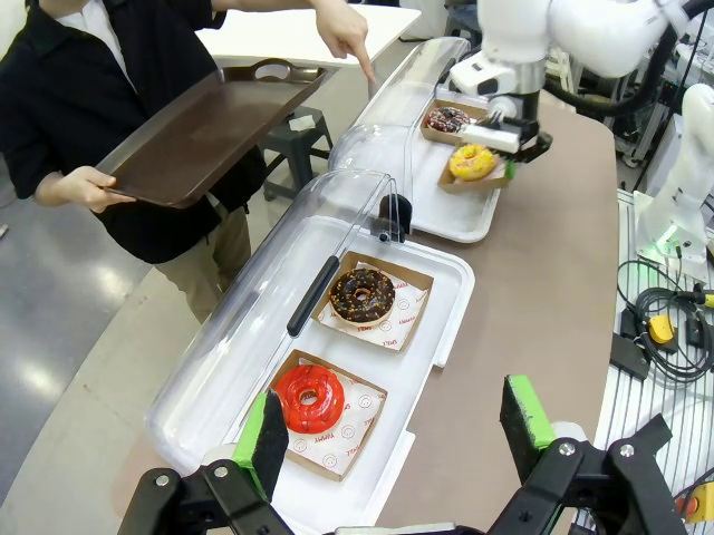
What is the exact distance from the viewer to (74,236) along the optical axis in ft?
6.459

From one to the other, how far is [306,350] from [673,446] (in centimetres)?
76.0

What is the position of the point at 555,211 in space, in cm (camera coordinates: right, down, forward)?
(42.6, -13.4, 75.8)

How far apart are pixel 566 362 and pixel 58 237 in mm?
2513

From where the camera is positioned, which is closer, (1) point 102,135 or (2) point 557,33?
(2) point 557,33

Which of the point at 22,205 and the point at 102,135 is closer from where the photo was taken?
the point at 102,135

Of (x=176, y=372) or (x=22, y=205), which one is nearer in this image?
(x=176, y=372)

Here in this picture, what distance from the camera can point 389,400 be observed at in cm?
52.5

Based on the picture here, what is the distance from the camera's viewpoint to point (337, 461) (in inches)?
18.28

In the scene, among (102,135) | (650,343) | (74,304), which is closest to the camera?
(102,135)

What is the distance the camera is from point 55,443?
4.218 feet

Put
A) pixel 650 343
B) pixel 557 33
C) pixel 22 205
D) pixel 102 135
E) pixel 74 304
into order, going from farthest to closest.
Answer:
pixel 22 205, pixel 74 304, pixel 650 343, pixel 102 135, pixel 557 33

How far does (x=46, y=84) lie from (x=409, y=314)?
655 mm

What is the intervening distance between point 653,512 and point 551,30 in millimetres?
487

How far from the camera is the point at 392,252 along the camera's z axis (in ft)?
2.179

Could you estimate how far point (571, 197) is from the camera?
30.73 inches

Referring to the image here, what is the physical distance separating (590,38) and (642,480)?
445 millimetres

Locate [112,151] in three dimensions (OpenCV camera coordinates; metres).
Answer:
(-0.366, -0.193, 0.533)

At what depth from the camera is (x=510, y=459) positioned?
18.69 inches

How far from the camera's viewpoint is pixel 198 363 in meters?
0.539

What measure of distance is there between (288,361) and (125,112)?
45.3 cm

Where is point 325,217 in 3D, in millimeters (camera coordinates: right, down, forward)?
(-41, -101, 699)

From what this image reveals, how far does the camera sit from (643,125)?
7.411 ft
